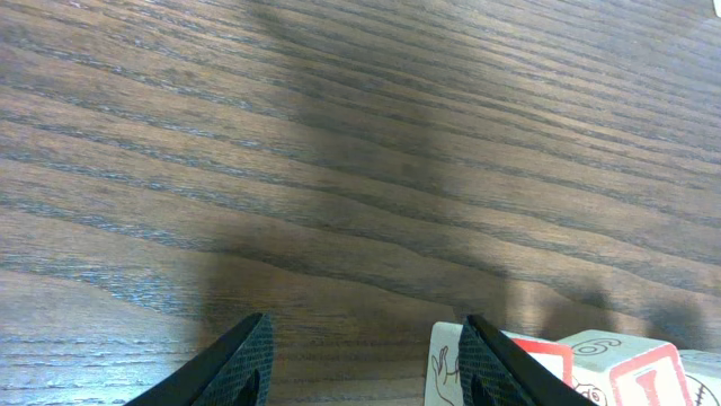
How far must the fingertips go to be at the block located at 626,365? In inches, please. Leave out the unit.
3.2

